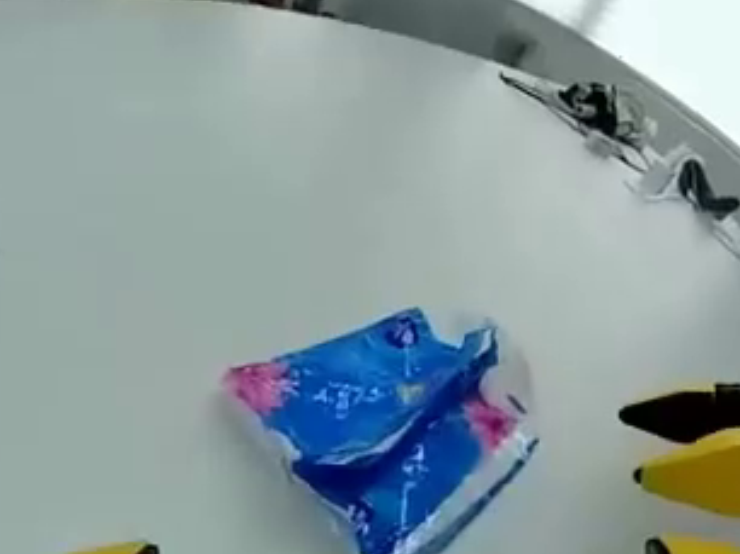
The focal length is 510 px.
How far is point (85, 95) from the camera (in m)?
0.331
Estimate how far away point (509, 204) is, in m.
0.487
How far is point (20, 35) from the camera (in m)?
0.373
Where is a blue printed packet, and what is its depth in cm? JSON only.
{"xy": [400, 424], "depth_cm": 20.2}
